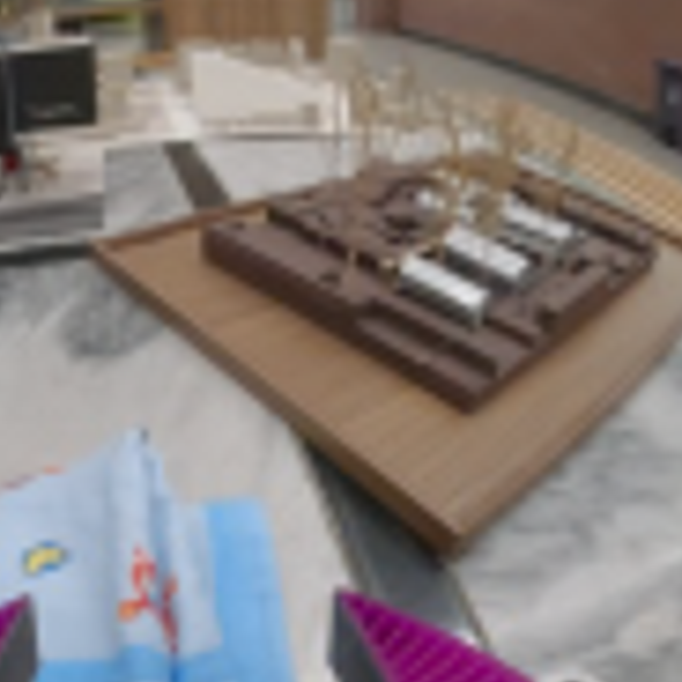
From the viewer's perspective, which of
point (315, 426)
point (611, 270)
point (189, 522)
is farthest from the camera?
point (611, 270)

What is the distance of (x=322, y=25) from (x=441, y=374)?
2614 mm

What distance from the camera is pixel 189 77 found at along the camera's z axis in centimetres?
113.8

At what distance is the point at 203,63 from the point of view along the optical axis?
1134 mm

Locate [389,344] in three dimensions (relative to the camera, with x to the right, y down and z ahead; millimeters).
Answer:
(35, 2, 461)

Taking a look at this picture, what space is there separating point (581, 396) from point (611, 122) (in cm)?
424.8

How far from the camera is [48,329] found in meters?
0.476

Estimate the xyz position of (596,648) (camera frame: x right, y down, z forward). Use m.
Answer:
(0.142, 0.151, 0.286)

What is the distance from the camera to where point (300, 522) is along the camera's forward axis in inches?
13.52

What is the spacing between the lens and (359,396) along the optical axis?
0.436 metres

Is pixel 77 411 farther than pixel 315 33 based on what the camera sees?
No

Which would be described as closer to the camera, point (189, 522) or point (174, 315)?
point (189, 522)

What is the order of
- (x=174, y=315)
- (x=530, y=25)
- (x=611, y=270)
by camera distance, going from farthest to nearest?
(x=530, y=25), (x=611, y=270), (x=174, y=315)

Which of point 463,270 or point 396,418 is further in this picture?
point 463,270

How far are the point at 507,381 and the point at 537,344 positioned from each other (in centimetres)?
4.4

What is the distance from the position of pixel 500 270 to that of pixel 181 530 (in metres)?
0.341

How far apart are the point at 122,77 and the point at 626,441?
43.26 inches

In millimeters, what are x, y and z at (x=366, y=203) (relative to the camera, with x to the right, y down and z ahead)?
(29, -133, 630)

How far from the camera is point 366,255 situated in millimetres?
540

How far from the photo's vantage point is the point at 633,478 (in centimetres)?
39.7

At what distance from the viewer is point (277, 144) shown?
0.952 m

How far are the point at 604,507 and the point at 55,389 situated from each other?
374mm

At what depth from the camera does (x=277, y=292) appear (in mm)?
526
